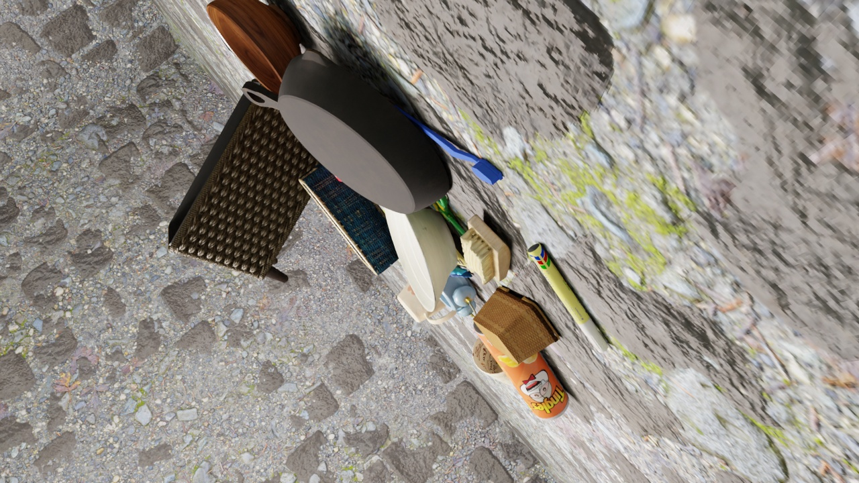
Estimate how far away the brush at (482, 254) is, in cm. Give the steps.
Edges: (464, 233), (506, 276)
True span across the view ≈ 6.8 cm
Span in pixels = √((506 − 464)² + (276 − 233)²) = 60 px
Focal length ≈ 620 px
Distance from the camera = focal length × true span / span in pixels = 620 × 6.8 / 60 = 70.3 cm
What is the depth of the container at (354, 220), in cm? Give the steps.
Edges: (316, 167), (393, 262)
True span across the view ≈ 20.0 cm
Span in pixels = √((393 − 316)² + (262 − 167)²) = 122 px
Distance from the camera = focal length × true span / span in pixels = 620 × 20.0 / 122 = 101.6 cm
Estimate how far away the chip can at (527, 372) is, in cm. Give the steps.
Edges: (474, 323), (544, 418)
True span across the view ≈ 17.9 cm
Span in pixels = √((544 − 474)² + (418 − 323)²) = 118 px
Distance from the camera = focal length × true span / span in pixels = 620 × 17.9 / 118 = 94.1 cm
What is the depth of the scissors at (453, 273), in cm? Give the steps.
Edges: (395, 265), (472, 274)
True span across the view ≈ 12.0 cm
Span in pixels = √((472 − 395)² + (274 − 265)²) = 78 px
Distance from the camera = focal length × true span / span in pixels = 620 × 12.0 / 78 = 95.4 cm
